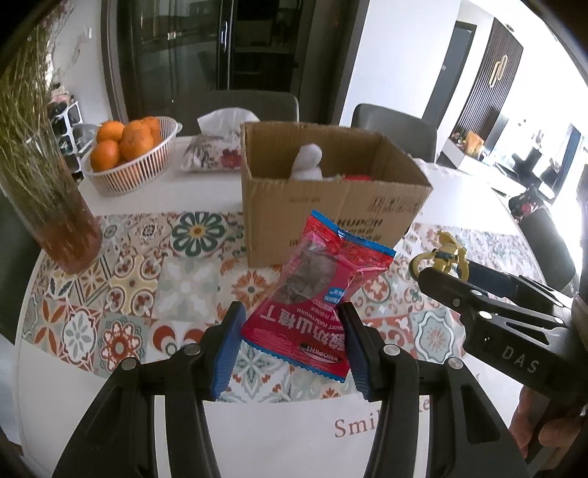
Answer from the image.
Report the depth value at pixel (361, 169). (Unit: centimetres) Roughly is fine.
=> 38
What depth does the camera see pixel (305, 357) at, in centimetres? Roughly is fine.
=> 10
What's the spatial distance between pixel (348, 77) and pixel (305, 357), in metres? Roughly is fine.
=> 1.46
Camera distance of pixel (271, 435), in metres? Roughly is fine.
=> 0.20
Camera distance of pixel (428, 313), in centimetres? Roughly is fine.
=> 31
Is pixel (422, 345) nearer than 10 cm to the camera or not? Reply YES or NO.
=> NO
